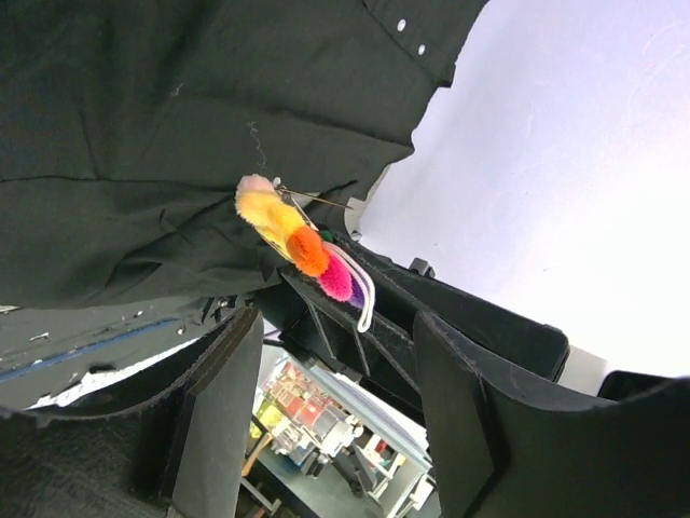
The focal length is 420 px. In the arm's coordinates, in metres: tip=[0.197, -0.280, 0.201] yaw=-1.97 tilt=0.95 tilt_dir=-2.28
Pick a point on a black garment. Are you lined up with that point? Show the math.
Black garment: pixel (137, 105)
Spot straight below the gripper: (28, 91)
Error right in the picture ≈ 0.040 m
Error up in the picture ≈ -0.039 m
Picture right, in the arm's axes = (cos(yaw), sin(yaw)) = (cos(-1.97), sin(-1.97)) = (-0.389, -0.921)
Picture up, in the arm's axes = (-sin(yaw), cos(yaw)) = (0.921, -0.389)
Move = error right × picture right + error up × picture up = 0.040 × (-0.389, -0.921) + (-0.039) × (0.921, -0.389) = (-0.051, -0.022) m
New position = tip + move = (0.197, -0.280) + (-0.051, -0.022) = (0.146, -0.302) m
Length of the move = √((-0.051)² + (-0.022)²) = 0.056 m
Lined up (within 0.02 m)? 0.056 ≥ 0.02, so no
